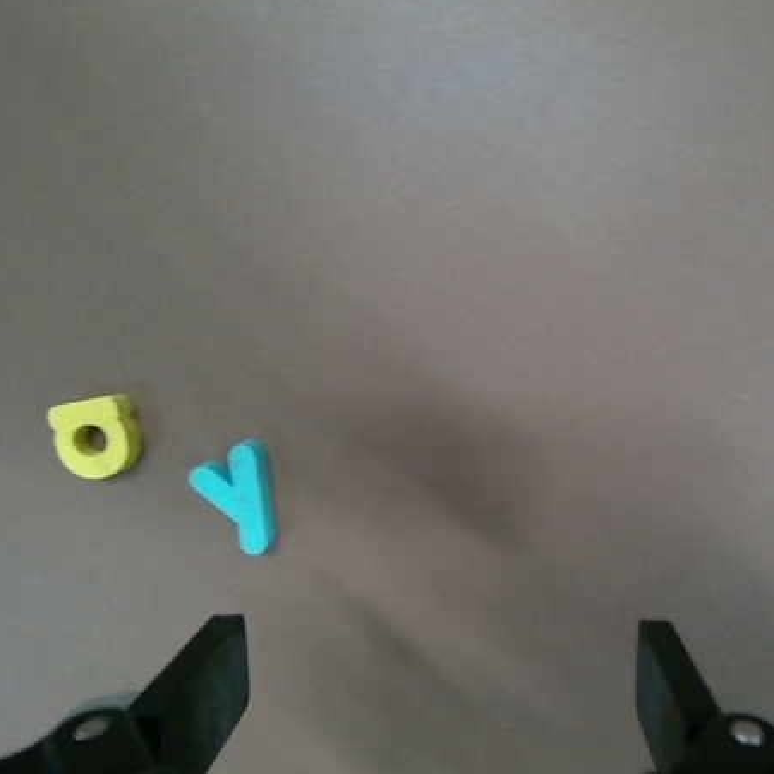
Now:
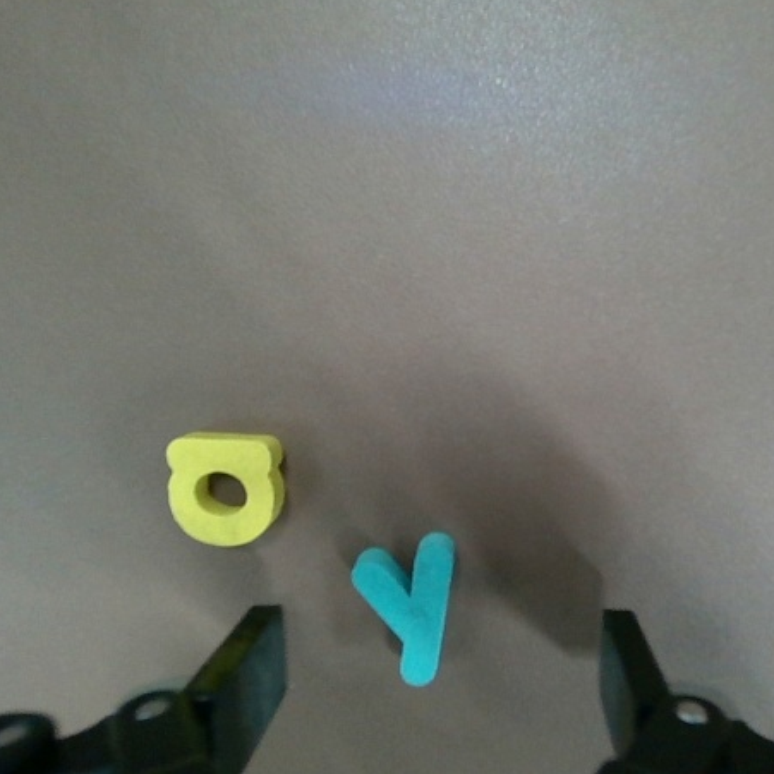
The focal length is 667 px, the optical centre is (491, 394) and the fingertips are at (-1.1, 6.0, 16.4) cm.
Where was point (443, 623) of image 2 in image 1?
[264, 503]
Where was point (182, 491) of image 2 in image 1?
[64, 444]
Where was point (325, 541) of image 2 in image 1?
[174, 463]
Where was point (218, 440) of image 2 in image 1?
[81, 401]
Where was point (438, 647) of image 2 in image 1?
[264, 522]
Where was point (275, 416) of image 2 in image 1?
[121, 378]
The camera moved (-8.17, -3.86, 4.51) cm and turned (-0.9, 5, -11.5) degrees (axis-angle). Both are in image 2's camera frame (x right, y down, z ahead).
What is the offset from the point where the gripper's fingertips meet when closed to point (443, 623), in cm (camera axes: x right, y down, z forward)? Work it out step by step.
Match in image 1: (264, 503)
Lens distortion: small
With the camera's turn undone = (264, 503) rotated by (0.9, -5, 11.5) degrees = (181, 441)
Disparity in x = 181 − 443 = -262 px
Pixels from centre = 181 − 491 = -310 px
Depth = (focal length × move right − pixels from centre × move ahead) ÷ disparity = (667 × (-8.17) − (-310) × 4.51) ÷ (-262) = (-5449.39 − (-1398.1)) ÷ (-262) = -4051.29 ÷ (-262) = 15.5 cm
Right of the camera = (x − centre x) × depth ÷ focal length = (443 − 491) × 15.5 ÷ 667 = -1.1 cm
Down from the camera = (y − centre y) × depth ÷ focal length = (623 − 394) × 15.5 ÷ 667 = 5.3 cm
Offset = (right, down, depth) − fingertips = (-1.1, 5.3, 15.5) − (-1.1, 6.0, 16.4) = (0.0, -0.7, -0.9) cm
Is that point where the fingertips would close? yes
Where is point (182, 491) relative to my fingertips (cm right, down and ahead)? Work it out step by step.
Match in image 1: (64, 444)
Lens distortion: small
With the camera's turn undone = (64, 444) rotated by (0.9, -5, 11.5) degrees = (-23, 339)
Disparity in x = -23 − 182 = -205 px
Pixels from centre = -23 − 491 = -514 px
Depth = (focal length × move right − pixels from centre × move ahead) ÷ disparity = (667 × (-8.17) − (-514) × 4.51) ÷ (-205) = (-5449.39 − (-2318.14)) ÷ (-205) = -3131.25 ÷ (-205) = 15.3 cm
Right of the camera = (x − centre x) × depth ÷ focal length = (182 − 491) × 15.3 ÷ 667 = -7.1 cm
Down from the camera = (y − centre y) × depth ÷ focal length = (491 − 394) × 15.3 ÷ 667 = 2.2 cm
Offset = (right, down, depth) − fingertips = (-7.1, 2.2, 15.3) − (-1.1, 6.0, 16.4) = (-6.0, -3.8, -1.1) cm
Is that point where the fingertips would close? no
